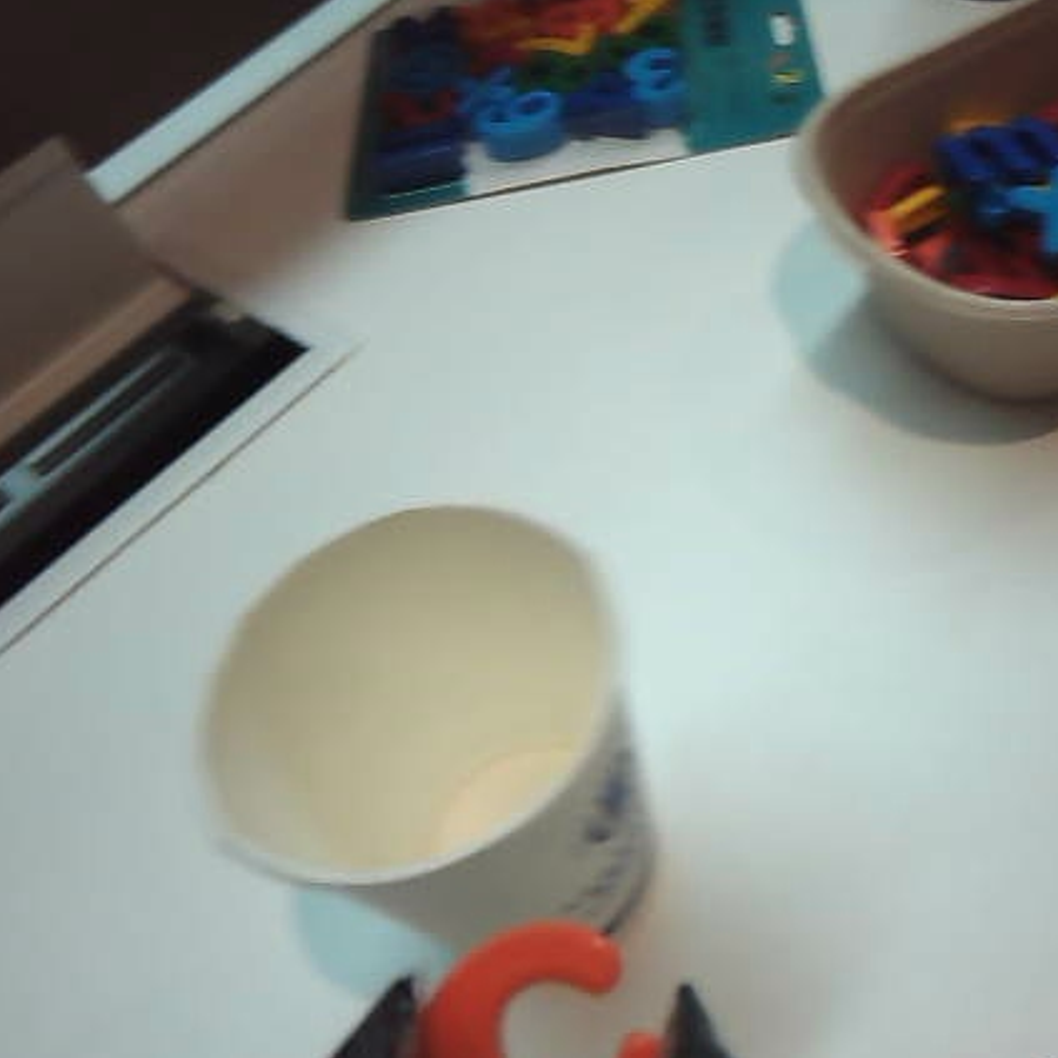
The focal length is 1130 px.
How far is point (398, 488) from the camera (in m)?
0.332
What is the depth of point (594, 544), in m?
0.306
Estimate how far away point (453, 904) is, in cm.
18.4
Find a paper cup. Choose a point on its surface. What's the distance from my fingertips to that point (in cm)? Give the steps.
Where the fingertips would meet: at (540, 1030), depth ≈ 9.5 cm
Paper cup: at (416, 746), depth ≈ 23.9 cm
Forward = object depth − fingertip depth = 23.9 − 9.5 = 14.4 cm
Right of the fingertips ≈ -4.0 cm
Down from the fingertips ≈ -0.2 cm
Distance = √(forward² + right² + down²) = √(14.4² + (-4.0)² + (-0.2)²) = 14.9 cm
